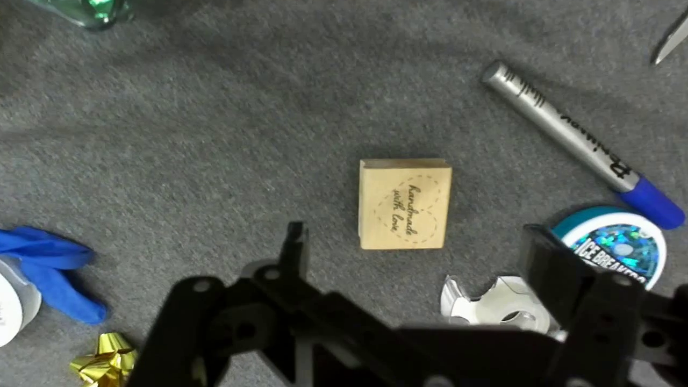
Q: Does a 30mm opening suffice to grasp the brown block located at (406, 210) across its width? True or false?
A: false
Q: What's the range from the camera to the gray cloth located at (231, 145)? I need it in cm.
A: 23.7
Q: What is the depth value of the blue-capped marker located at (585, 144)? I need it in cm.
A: 23.0
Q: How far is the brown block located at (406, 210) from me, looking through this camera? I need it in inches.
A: 9.0
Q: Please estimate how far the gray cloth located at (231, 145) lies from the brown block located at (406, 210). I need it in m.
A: 0.111
